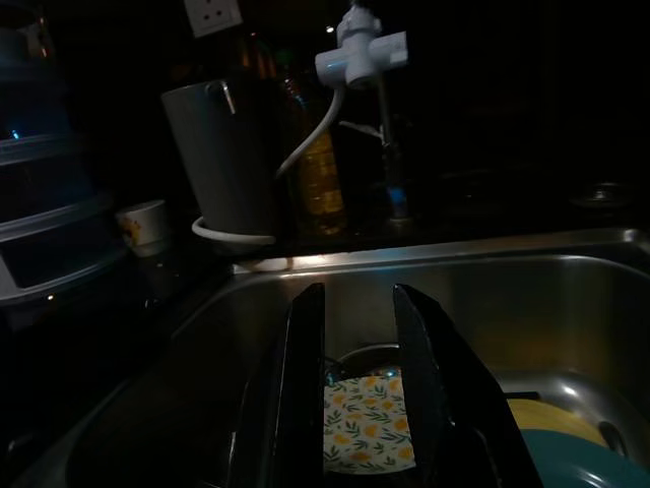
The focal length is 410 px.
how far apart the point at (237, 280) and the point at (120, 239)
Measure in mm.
255 mm
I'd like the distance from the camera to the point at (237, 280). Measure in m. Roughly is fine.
0.61 m
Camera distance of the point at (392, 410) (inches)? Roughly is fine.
19 in
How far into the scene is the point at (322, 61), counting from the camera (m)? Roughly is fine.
0.38 m
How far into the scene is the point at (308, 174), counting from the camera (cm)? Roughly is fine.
61 cm
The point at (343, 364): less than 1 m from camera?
yes
